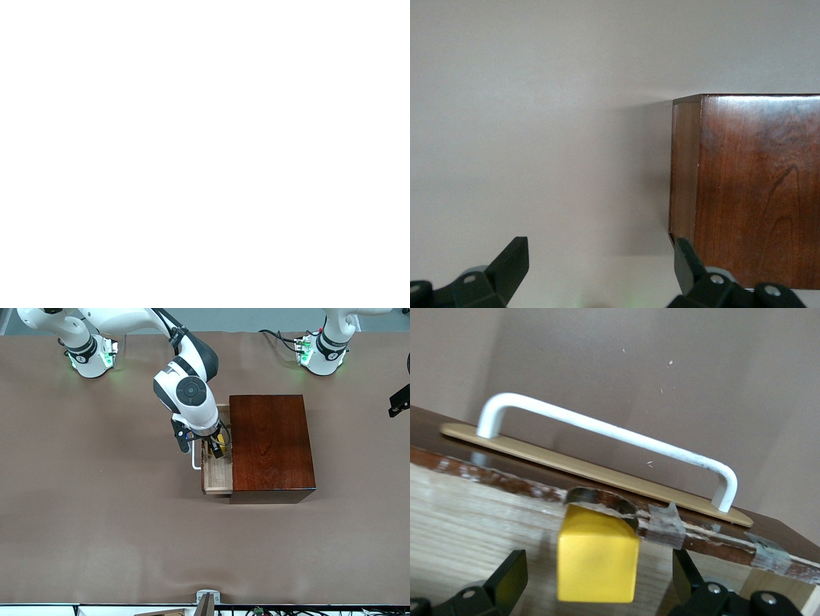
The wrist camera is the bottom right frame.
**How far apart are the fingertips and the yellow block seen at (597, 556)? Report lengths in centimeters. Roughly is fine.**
4 cm

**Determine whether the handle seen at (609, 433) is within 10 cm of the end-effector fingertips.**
Yes

